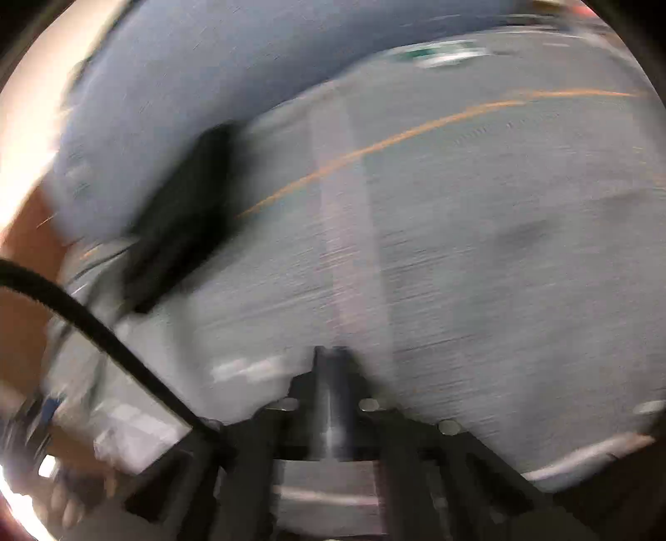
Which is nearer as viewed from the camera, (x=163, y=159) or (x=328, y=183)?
(x=328, y=183)

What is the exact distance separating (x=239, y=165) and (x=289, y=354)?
213 millimetres

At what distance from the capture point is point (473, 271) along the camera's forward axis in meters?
0.10

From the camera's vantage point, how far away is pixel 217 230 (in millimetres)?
199

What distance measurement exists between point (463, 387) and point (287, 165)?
0.675ft

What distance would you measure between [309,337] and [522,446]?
123mm

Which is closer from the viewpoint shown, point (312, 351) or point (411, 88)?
point (312, 351)

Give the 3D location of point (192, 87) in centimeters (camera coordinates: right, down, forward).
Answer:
(-23.5, -34.3, 29.2)

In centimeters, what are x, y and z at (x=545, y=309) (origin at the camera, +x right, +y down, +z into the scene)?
(9.3, 1.0, 8.1)

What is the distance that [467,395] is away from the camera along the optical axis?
0.09 meters

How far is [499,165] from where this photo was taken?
0.353 feet

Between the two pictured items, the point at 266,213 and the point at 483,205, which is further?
the point at 266,213

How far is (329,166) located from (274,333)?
12.3cm

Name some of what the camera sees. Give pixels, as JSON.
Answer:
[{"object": "pants", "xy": [201, 73]}, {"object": "black cable", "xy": [104, 332]}]

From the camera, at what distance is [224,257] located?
0.20 m

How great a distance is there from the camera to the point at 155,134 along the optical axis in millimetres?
340

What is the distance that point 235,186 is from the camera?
0.23m

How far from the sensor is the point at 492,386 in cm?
8.6
